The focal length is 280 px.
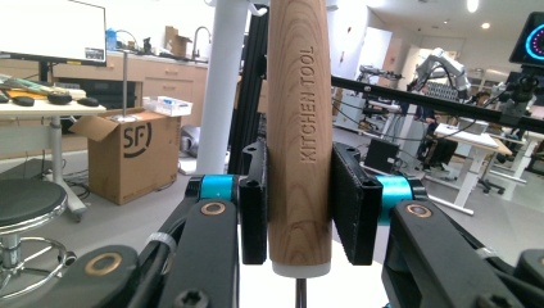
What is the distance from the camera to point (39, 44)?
1.383 metres

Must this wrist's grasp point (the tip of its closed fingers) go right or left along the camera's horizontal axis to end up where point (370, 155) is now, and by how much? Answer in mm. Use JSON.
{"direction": "right", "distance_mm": 1096}

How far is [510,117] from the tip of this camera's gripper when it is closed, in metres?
0.997

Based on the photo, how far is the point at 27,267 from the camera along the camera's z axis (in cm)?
111.1

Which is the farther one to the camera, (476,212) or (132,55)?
(476,212)

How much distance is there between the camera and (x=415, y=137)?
3.206 m

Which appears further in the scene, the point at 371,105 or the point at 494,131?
the point at 371,105

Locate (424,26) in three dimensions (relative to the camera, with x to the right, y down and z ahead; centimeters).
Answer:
(262.2, -220.9, 477.5)

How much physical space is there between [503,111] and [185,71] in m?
2.709

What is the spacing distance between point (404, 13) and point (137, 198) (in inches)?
202.80

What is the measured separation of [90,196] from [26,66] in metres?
0.873

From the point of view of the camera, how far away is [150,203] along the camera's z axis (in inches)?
72.13

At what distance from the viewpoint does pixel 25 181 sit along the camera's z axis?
3.389ft

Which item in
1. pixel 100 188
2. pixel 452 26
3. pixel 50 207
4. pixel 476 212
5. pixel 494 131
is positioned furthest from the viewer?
pixel 452 26

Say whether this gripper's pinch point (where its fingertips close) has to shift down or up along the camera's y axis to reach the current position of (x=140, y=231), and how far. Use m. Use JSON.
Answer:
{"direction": "down", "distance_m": 0.425}

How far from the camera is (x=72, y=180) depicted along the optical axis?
1873 mm

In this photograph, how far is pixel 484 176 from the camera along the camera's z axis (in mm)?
3699

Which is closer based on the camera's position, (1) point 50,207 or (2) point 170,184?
(1) point 50,207

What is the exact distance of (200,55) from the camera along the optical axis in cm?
337.9

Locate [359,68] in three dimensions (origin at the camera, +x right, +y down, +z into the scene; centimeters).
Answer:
(156.6, -152.8, 496.6)

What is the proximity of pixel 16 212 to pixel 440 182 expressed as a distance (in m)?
3.892

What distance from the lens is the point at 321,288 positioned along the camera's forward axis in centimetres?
52.7

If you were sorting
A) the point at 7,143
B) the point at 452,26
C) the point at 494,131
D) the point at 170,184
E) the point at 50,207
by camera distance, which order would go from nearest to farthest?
the point at 50,207 → the point at 7,143 → the point at 170,184 → the point at 494,131 → the point at 452,26

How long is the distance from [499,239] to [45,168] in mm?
3524

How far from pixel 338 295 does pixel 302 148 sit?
0.524 meters

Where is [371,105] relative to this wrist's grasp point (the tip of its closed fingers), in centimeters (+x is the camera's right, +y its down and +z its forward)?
(182.8, -90.2, 504.2)

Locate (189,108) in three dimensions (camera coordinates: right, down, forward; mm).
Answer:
(-595, -328, 1996)
